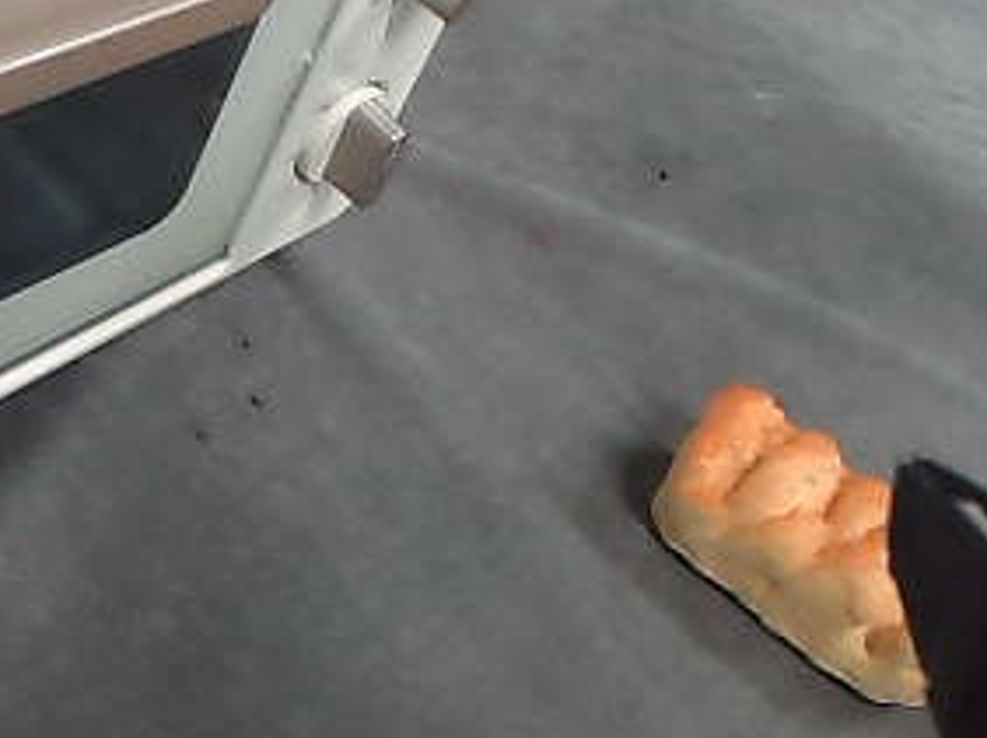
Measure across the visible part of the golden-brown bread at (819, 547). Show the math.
Real size ≈ 5.7 cm
Opposite edges: (760, 621), (877, 477)
Size in pixels = √((877 - 760)² + (621 - 477)²) = 186 px
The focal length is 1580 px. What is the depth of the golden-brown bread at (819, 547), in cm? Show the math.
Distance from the camera = focal length × real size / size in pixels = 1580 × 5.7 / 186 = 48.4 cm
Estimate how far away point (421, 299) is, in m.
0.55
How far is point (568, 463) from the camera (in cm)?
52.1
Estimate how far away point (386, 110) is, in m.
0.47
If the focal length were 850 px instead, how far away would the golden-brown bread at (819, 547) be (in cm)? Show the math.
Distance from the camera = focal length × real size / size in pixels = 850 × 5.7 / 186 = 26.0 cm
